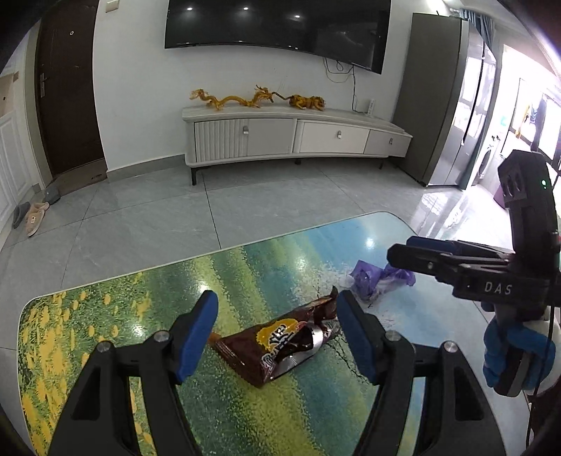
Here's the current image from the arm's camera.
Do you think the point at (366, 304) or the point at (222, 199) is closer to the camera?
the point at (366, 304)

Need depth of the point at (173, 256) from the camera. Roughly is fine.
787 mm

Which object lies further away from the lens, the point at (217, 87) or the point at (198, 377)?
the point at (217, 87)

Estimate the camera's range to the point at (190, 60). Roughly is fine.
864 mm

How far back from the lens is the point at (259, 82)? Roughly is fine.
1121 mm

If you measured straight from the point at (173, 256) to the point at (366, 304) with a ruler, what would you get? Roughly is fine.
776 mm

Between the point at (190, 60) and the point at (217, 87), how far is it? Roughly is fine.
258 mm

